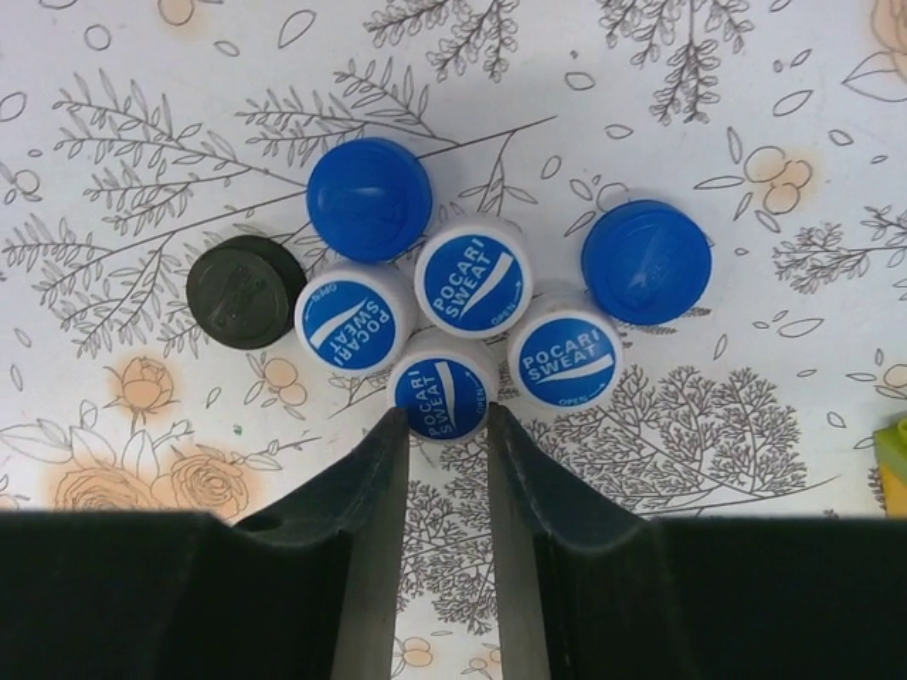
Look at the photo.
Operator: Within 35 mm, is the end effector aimed at the black cap?
A. No B. Yes
Robot: A
Operator: How much further along its pointing direction must the tool tip go to reach the level of the black cap?
A. 24 mm B. 11 mm
Robot: A
